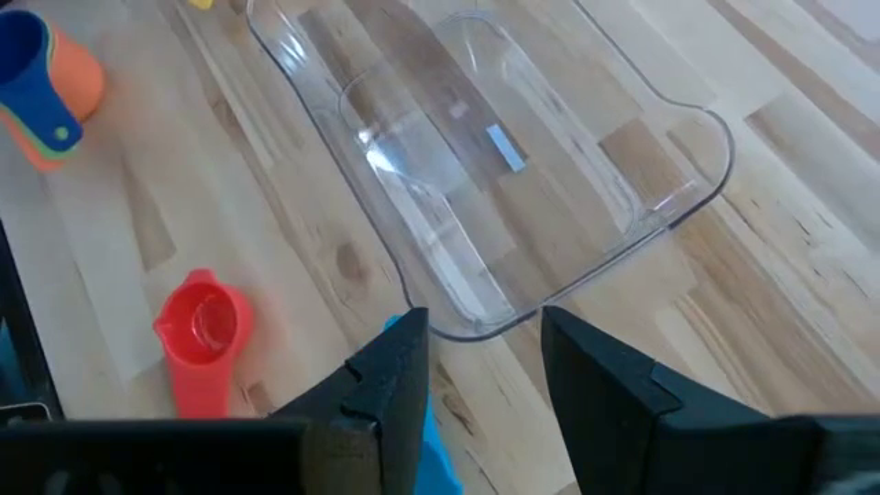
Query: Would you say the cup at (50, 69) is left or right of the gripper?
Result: left
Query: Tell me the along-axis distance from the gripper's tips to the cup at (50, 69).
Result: 27.8 centimeters
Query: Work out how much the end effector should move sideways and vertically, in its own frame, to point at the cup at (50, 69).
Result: left 32.5 centimeters, up 6.6 centimeters
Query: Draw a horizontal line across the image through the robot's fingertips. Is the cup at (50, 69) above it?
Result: yes
